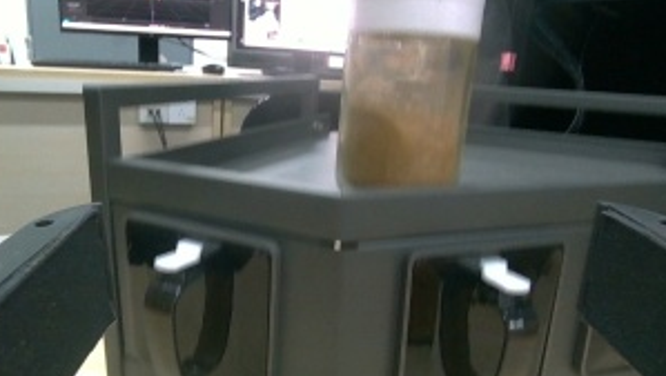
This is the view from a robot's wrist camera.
From where the camera sits, does the surface at [404, 181] lie nearer than the surface at [333, 23]?
(A) No
(B) Yes
(B) Yes
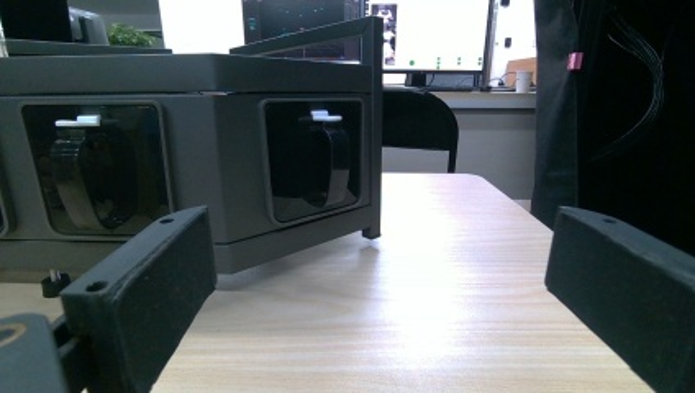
From where the camera sits, does the surface at [446, 267] lie nearer than the surface at [189, 143]?
(A) Yes
(B) No
(B) No
